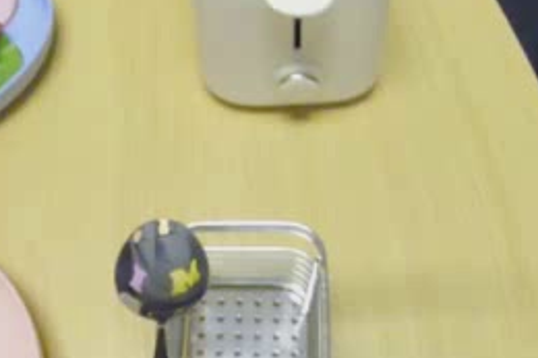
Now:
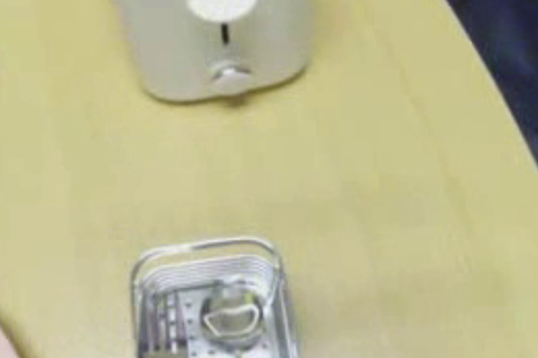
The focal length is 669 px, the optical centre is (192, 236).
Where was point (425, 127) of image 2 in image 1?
[485, 160]
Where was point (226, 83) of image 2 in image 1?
[292, 90]
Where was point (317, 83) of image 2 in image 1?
[383, 107]
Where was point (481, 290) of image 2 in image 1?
[521, 327]
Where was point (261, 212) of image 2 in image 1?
[309, 223]
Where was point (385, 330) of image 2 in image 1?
[417, 355]
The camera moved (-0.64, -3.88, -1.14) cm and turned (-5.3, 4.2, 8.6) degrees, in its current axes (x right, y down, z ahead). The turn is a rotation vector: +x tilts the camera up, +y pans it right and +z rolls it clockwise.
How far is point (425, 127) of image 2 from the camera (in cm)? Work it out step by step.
In image 1: (485, 160)
Lens distortion: too large to triangulate
Depth by eye ≈ 44.4 cm
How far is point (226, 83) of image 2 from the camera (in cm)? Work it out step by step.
In image 1: (292, 90)
Lens distortion: too large to triangulate
Depth by eye ≈ 42.5 cm
